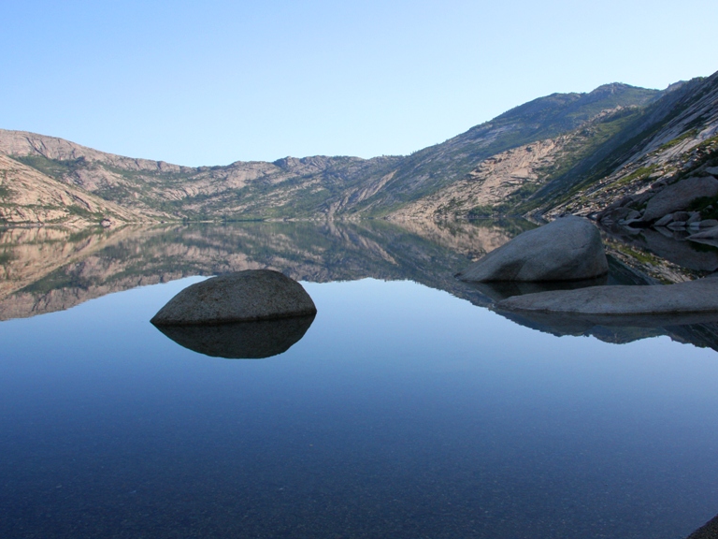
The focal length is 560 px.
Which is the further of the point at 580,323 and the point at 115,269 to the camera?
the point at 115,269

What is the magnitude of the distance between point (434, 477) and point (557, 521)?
149 centimetres

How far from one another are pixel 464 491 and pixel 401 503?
29.0 inches

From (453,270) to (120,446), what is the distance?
77.5 ft

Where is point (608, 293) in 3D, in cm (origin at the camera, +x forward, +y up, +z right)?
(1679, -73, 761)

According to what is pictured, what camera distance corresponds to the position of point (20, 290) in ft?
81.5

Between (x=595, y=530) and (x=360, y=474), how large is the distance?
2.61 m

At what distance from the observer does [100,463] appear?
23.8ft

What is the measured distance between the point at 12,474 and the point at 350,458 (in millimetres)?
4106

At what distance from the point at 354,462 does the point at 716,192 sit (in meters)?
52.2

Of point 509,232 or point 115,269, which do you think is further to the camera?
point 509,232

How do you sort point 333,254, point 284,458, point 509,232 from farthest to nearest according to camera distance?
point 509,232
point 333,254
point 284,458

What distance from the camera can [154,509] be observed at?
602 centimetres

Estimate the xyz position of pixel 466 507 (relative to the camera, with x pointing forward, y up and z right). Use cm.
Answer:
(580, -248, 113)

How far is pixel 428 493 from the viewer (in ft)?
20.1

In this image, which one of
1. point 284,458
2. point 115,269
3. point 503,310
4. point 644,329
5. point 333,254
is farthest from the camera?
point 333,254

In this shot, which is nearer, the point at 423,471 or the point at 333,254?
the point at 423,471

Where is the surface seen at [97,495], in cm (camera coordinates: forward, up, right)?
(639, -251, -290)

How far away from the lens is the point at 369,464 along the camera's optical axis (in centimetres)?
687

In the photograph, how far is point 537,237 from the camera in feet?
82.3

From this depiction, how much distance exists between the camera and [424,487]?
20.6 feet

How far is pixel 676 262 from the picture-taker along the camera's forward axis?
27.8m

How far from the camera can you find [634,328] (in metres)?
14.3
